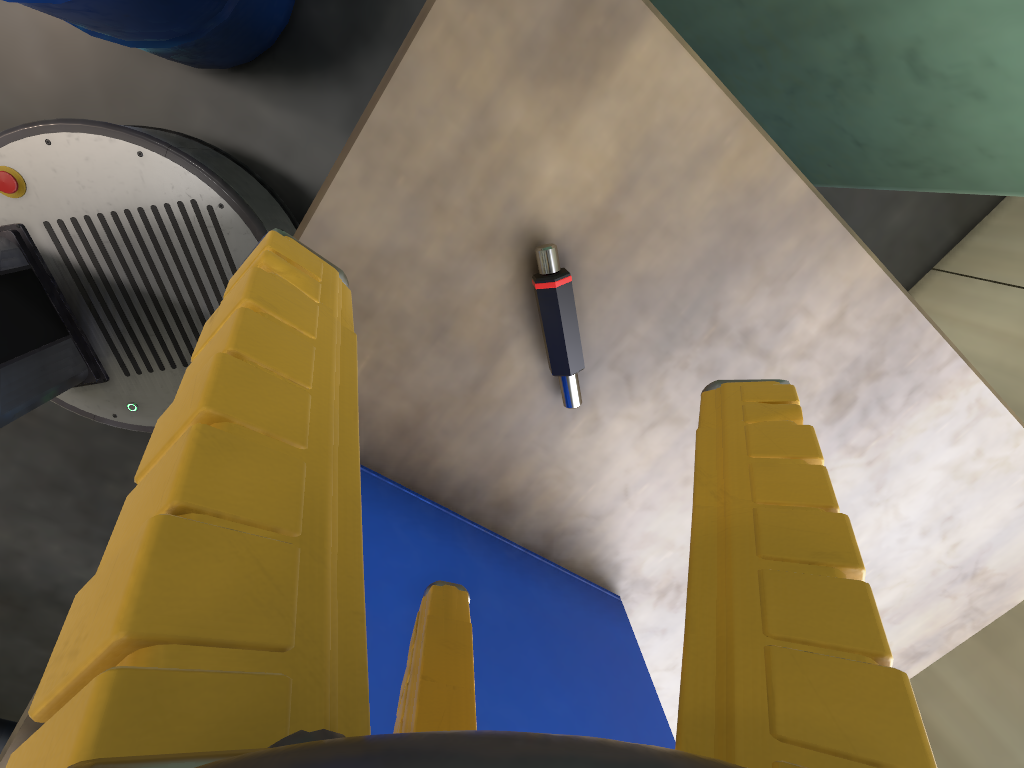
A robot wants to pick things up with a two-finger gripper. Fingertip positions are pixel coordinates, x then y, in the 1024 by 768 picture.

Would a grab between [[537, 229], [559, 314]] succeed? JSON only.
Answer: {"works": false, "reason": "finger_hits_object"}

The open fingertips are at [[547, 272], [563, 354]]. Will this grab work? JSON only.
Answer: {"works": false, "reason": "too_narrow"}

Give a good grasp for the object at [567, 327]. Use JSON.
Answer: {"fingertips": [[519, 315], [590, 299]]}

